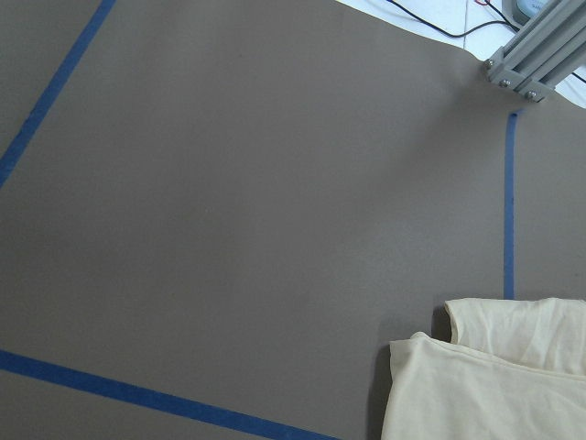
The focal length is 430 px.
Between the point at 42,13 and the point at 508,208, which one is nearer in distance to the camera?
the point at 42,13

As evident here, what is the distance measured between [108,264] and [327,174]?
0.585 feet

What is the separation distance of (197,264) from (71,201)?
3.69 inches

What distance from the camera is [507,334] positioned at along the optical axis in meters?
0.34

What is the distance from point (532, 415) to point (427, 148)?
232mm

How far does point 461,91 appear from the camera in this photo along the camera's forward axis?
0.43 metres

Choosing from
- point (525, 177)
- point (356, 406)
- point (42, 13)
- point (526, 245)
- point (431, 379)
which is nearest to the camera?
point (356, 406)

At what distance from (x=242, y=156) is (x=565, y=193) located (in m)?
0.32

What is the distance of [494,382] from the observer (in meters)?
0.32

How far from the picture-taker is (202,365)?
0.27 meters

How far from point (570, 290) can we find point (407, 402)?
0.20 meters

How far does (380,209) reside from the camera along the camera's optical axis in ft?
1.15

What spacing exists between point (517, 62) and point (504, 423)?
0.34 m

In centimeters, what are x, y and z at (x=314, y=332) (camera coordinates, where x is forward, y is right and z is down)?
(29.6, 1.5, 7.6)

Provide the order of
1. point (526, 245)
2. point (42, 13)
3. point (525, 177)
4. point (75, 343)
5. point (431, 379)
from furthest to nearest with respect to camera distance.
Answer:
point (525, 177), point (526, 245), point (42, 13), point (431, 379), point (75, 343)

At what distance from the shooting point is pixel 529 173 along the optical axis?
16.37 inches

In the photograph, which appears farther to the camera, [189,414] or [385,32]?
[385,32]

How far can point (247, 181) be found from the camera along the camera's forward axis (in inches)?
12.94

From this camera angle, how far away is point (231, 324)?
0.28 meters

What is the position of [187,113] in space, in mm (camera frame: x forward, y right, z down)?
(337, -84, -86)

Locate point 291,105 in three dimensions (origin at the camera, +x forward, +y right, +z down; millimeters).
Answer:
(368, -2, -101)

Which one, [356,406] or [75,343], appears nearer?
[75,343]

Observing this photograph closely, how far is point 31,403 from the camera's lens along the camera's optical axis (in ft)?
0.78
